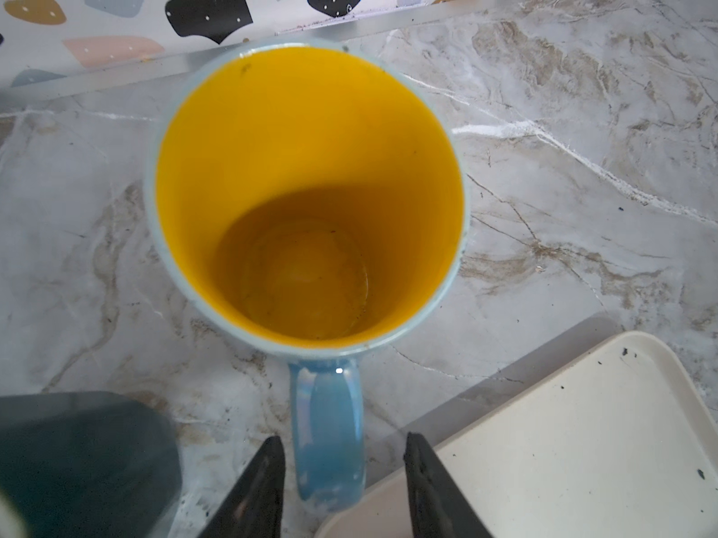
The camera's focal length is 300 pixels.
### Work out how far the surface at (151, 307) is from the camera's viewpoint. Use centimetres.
approximately 16.6 centimetres

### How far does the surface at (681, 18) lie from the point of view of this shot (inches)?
approximately 13.1 inches

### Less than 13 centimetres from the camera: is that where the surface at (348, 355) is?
yes

